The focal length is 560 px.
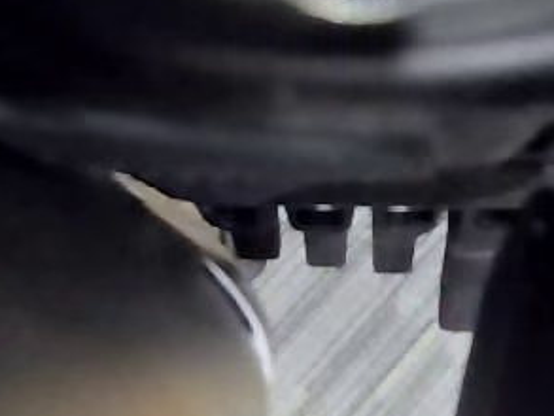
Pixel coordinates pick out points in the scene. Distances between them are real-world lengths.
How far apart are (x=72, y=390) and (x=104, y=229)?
2.3 cm

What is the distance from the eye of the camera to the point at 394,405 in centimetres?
66.4

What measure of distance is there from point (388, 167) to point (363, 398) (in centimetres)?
65.5

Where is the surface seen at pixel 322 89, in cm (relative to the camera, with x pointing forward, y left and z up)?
(5.4, -0.4, 1.1)

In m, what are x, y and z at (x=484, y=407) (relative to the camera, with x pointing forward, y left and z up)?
(0.056, -0.022, -0.021)

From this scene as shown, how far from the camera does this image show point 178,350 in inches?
3.50

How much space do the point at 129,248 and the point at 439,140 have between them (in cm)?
5.2

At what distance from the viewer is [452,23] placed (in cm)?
4.8

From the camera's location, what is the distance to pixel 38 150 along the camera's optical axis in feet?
0.229

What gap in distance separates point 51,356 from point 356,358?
2.056 feet

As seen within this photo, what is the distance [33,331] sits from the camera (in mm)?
75

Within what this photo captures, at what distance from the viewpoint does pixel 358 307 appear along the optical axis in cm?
67.2

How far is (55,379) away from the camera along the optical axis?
0.077m

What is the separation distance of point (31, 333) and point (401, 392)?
654mm

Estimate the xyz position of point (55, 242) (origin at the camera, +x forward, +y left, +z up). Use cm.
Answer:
(8.0, 2.9, -0.5)

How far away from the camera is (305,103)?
0.180 feet

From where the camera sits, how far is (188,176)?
0.235ft
